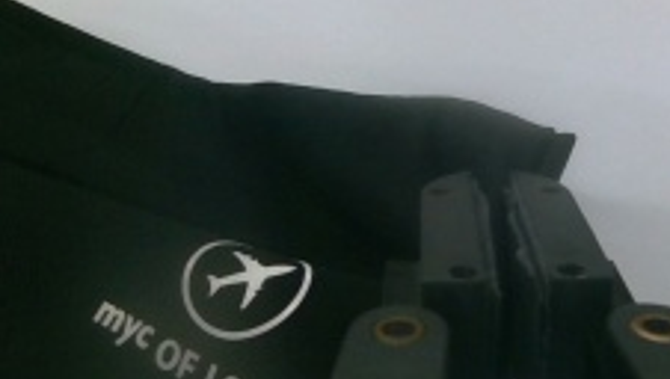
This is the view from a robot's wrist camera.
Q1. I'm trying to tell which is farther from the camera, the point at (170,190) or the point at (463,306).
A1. the point at (170,190)

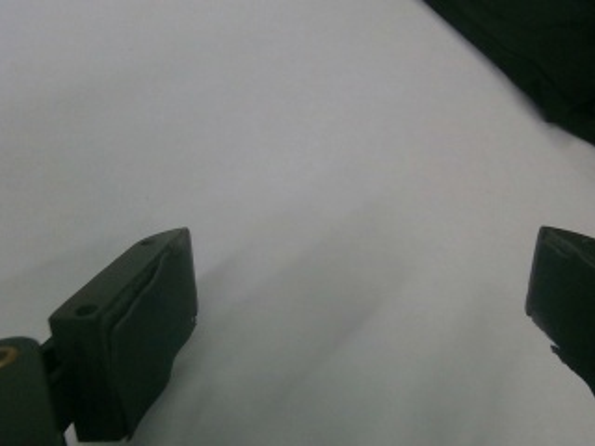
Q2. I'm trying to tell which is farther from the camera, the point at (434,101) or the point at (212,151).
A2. the point at (434,101)

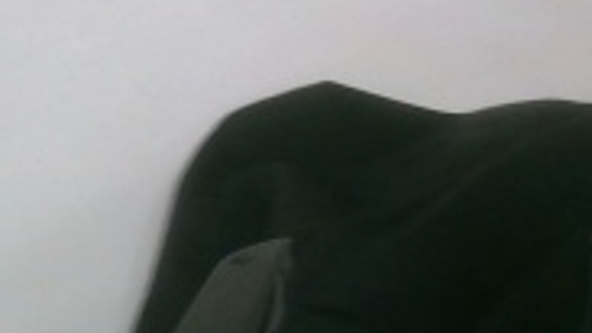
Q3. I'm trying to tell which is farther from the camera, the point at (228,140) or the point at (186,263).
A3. the point at (228,140)

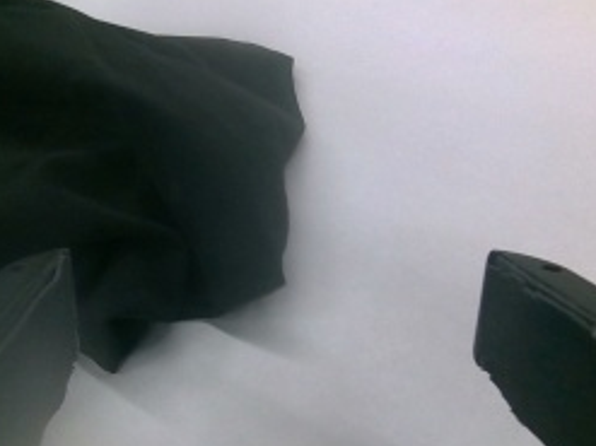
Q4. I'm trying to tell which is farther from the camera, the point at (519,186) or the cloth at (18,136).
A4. the point at (519,186)

